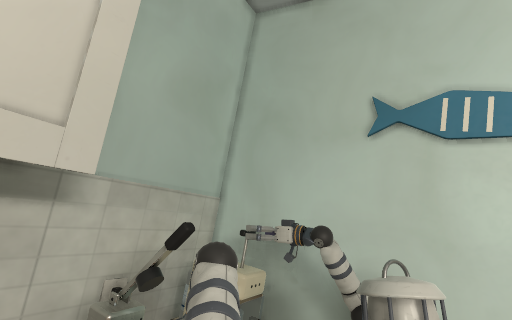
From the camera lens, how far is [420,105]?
1.01 m

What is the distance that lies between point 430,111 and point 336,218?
1.615ft

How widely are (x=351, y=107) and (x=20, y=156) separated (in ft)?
3.43

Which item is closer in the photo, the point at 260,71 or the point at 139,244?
the point at 139,244

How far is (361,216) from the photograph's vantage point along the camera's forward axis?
1.04 m

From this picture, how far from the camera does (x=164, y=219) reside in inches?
43.76

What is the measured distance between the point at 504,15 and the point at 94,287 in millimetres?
1579

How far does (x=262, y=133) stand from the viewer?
1.34m

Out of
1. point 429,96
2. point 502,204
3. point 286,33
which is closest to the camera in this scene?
point 502,204

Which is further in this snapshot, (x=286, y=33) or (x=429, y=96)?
(x=286, y=33)

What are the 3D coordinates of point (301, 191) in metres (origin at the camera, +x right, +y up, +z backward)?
(0.185, -0.128, -1.184)

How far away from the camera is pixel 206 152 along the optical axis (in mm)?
1291

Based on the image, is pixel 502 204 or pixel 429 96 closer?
pixel 502 204

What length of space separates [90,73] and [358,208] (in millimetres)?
919

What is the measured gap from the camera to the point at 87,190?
85.9 centimetres

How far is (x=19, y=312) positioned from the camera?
73.8 centimetres

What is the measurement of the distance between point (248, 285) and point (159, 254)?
364 millimetres

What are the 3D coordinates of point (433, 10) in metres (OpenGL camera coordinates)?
(0.656, 0.553, -1.075)

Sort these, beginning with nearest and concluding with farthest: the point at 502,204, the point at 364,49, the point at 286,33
the point at 502,204 < the point at 364,49 < the point at 286,33

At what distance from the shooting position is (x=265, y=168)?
1295 mm

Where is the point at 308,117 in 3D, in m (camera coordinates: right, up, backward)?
(0.224, 0.181, -1.242)

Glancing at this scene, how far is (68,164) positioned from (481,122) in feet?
3.65

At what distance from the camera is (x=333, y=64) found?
1236 millimetres
